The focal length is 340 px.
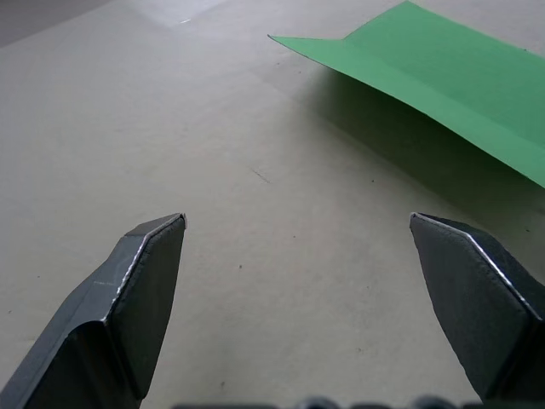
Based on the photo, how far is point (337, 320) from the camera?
12.1cm

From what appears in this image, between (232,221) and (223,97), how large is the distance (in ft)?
0.260

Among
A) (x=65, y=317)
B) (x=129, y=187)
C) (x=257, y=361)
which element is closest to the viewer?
(x=65, y=317)

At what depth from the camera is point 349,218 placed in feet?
0.476

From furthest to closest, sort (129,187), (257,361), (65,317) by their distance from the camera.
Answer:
(129,187) > (257,361) > (65,317)

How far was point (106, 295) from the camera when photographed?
6.1 cm

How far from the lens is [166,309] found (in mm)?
86

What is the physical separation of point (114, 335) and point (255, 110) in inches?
5.66

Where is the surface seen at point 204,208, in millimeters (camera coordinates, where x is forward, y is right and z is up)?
(145, -29, -2)

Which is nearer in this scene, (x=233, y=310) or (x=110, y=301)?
(x=110, y=301)

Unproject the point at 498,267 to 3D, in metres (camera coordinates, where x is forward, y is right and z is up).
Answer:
(0.065, 0.045, -0.013)

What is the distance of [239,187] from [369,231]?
0.060 meters

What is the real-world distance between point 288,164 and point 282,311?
0.231ft

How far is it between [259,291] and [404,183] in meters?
0.085

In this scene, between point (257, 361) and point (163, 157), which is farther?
point (163, 157)

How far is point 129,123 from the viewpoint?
6.67 inches

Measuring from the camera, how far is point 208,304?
4.76 inches

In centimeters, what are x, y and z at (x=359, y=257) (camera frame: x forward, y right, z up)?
(13.5, 3.5, -2.2)

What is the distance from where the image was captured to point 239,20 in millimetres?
231

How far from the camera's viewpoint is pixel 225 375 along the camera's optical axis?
10.7 centimetres

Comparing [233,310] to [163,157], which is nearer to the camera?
[233,310]

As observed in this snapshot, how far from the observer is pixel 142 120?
17.1cm

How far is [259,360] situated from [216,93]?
0.456 ft
